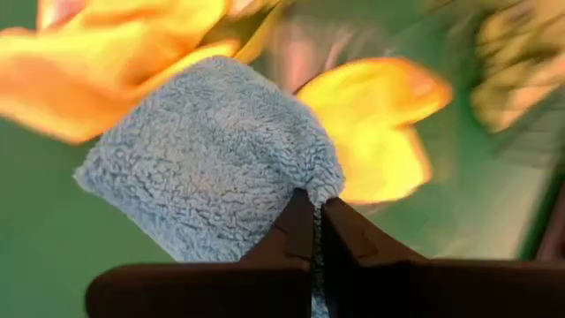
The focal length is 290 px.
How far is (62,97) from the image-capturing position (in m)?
0.197

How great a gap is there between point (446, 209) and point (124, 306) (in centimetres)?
44.1

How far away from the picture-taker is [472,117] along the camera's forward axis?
39.6 centimetres

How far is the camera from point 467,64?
386 millimetres

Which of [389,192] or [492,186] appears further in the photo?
[492,186]

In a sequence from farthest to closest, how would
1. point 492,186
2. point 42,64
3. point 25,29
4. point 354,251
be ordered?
point 492,186 > point 25,29 > point 42,64 > point 354,251

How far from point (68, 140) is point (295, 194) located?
0.849ft

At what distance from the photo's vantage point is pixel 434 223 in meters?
0.392

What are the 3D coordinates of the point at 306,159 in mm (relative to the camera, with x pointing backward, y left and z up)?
(-107, -9, 0)

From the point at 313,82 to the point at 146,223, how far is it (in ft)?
0.780

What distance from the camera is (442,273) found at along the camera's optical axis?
0.111 ft

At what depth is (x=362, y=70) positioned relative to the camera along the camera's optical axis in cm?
30.4

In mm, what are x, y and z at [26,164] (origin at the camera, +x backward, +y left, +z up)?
(-251, 227, -5)

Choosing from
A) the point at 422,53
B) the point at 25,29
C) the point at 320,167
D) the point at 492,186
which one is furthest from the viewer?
the point at 492,186

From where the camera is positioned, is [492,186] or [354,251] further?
[492,186]

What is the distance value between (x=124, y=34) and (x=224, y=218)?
0.518 ft

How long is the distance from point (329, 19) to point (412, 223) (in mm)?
278

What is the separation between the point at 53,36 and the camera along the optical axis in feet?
0.580

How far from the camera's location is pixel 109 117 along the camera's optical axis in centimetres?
22.1

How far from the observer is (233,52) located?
0.262m

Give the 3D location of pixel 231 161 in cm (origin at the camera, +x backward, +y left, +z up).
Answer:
(-11.5, 2.0, -0.1)

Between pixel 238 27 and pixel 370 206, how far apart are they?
0.833ft

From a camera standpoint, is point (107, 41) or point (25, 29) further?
point (25, 29)
